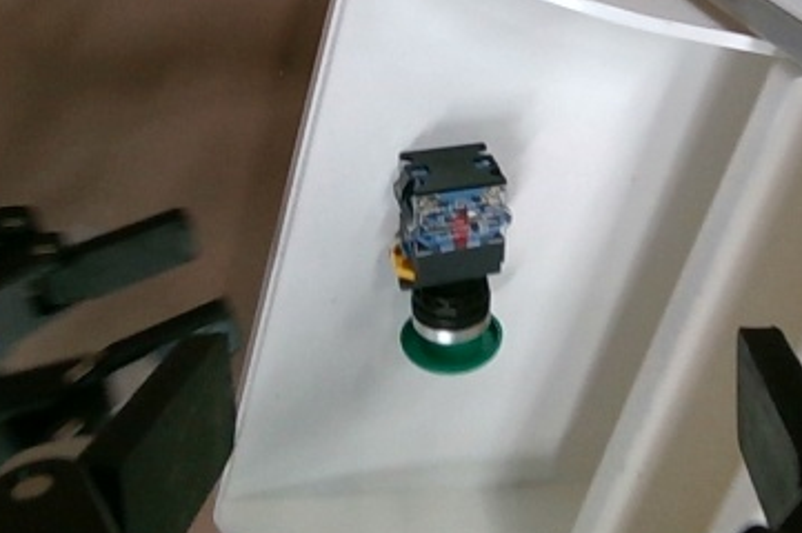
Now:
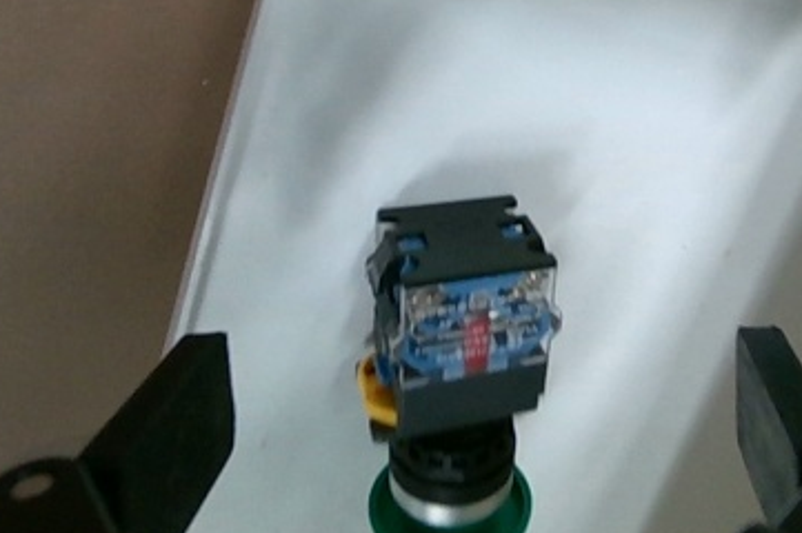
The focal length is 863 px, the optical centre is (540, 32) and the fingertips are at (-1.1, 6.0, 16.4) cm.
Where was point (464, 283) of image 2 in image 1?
[451, 193]
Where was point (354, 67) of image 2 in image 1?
[383, 73]
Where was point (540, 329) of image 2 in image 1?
[499, 222]
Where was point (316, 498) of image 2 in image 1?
[368, 333]
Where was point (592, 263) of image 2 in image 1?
[541, 185]
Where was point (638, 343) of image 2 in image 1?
[578, 239]
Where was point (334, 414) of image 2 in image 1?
[378, 279]
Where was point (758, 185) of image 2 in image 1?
[653, 134]
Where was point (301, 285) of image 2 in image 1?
[354, 202]
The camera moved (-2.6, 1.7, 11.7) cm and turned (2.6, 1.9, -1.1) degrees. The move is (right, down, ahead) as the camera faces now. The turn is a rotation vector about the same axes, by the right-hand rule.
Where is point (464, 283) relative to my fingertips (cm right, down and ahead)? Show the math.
Match in image 1: (451, 193)
Lens distortion: small
With the camera's turn undone = (451, 193) rotated by (-2.6, -1.9, 1.1) degrees = (417, 233)
Parallax in y = 233 - 283 = -50 px
Pixels from centre = 233 - 32 = 201 px
Depth = (focal length * move down - pixels from centre * move ahead) / parallax = (863 * 1.7 - 201 * 11.7) / (-50) = (1467.1 - 2351.7) / (-50) = -884.6 / (-50) = 17.7 cm
Right of the camera = (x - centre x) * depth / focal length = (464 - 540) * 17.7 / 863 = -1.6 cm
Down from the camera = (y - centre y) * depth / focal length = (283 - 32) * 17.7 / 863 = 5.1 cm
Offset = (right, down, depth) - fingertips = (-1.6, 5.1, 17.7) - (-1.1, 6.0, 16.4) = (-0.5, -0.9, 1.3) cm
Between the fingers? maybe
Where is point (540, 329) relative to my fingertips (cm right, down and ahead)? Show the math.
Match in image 1: (499, 222)
Lens distortion: small
With the camera's turn undone = (499, 222) rotated by (-2.6, -1.9, 1.1) degrees = (466, 263)
Parallax in x = 466 - 540 = -74 px
Pixels from centre = 466 - 540 = -74 px
Depth = (focal length * move right - pixels from centre * move ahead) / parallax = (863 * (-2.6) - (-74) * 11.7) / (-74) = (-2243.8 - (-865.8)) / (-74) = -1378 / (-74) = 18.6 cm
Right of the camera = (x - centre x) * depth / focal length = (540 - 540) * 18.6 / 863 = 0.0 cm
Down from the camera = (y - centre y) * depth / focal length = (329 - 32) * 18.6 / 863 = 6.4 cm
Offset = (right, down, depth) - fingertips = (0.0, 6.4, 18.6) - (-1.1, 6.0, 16.4) = (1.1, 0.4, 2.2) cm
Between the fingers? no
